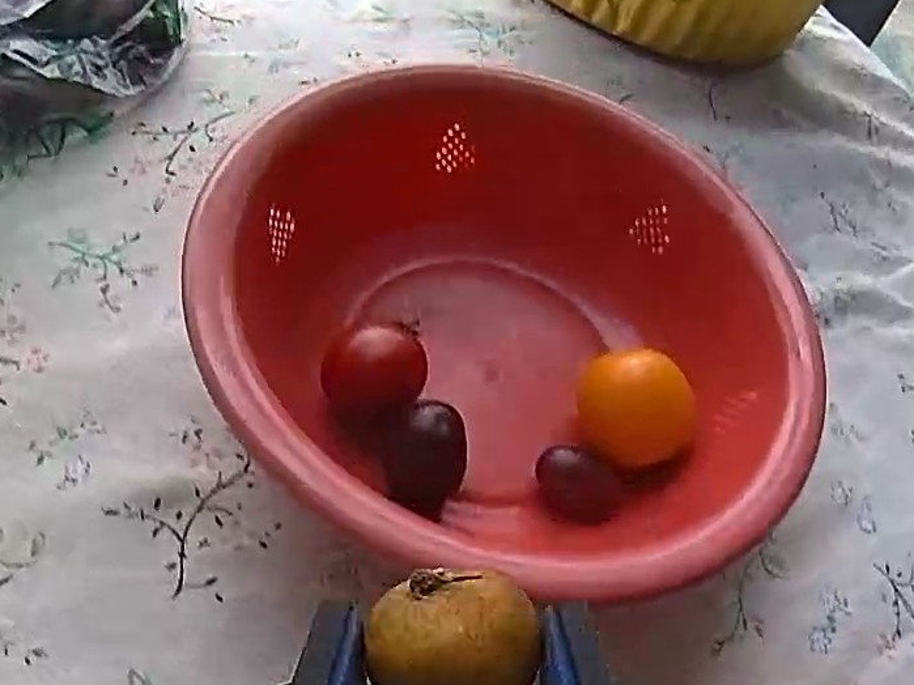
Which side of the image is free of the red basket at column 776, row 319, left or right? left
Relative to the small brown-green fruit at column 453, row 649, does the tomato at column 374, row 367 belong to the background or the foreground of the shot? the background
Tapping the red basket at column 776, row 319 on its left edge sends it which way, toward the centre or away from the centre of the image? away from the centre
